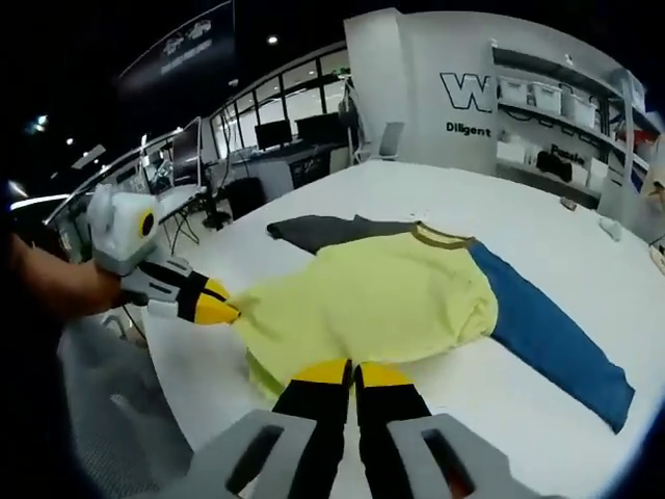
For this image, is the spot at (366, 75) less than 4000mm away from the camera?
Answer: yes
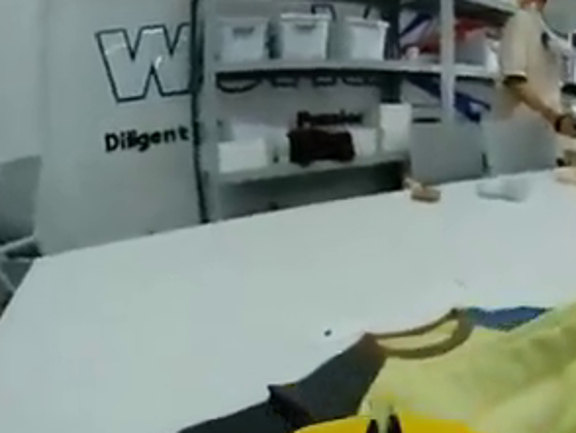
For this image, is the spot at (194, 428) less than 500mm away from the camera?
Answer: yes
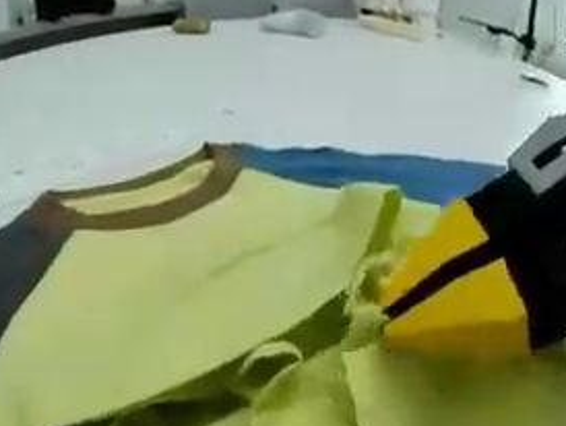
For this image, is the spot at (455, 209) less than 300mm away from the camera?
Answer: yes
